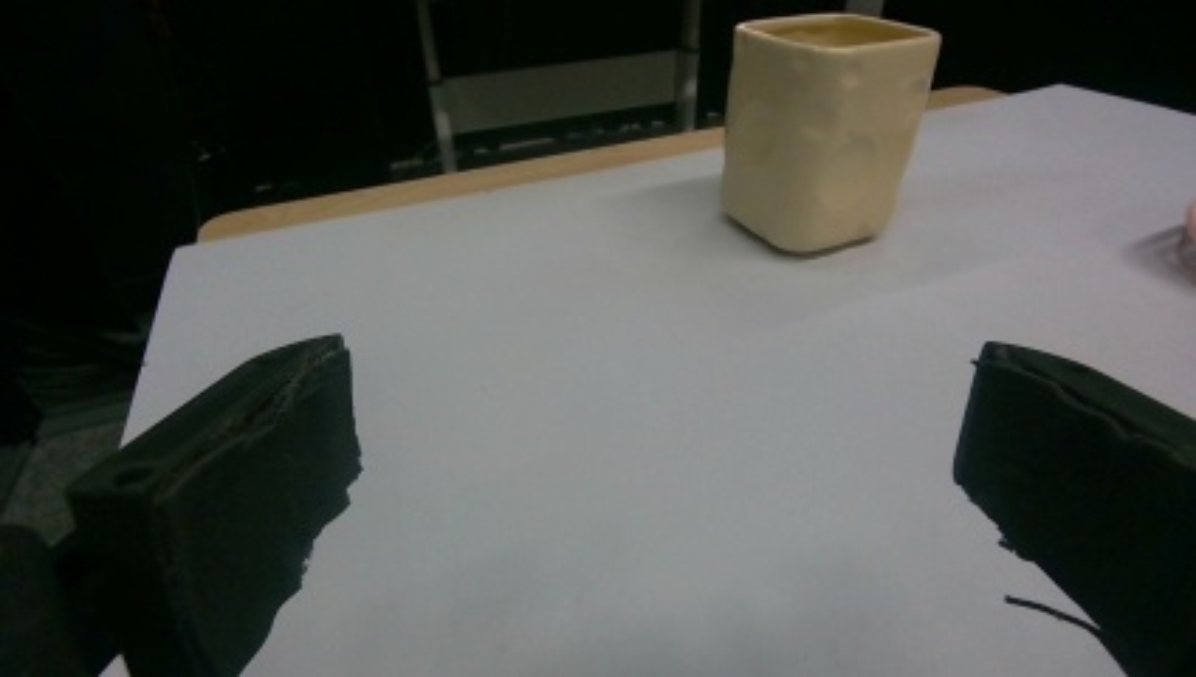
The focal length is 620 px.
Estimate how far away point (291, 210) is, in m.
0.464
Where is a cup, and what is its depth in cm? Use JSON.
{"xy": [833, 71], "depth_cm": 28.3}
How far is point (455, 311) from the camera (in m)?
0.313
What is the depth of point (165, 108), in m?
1.169
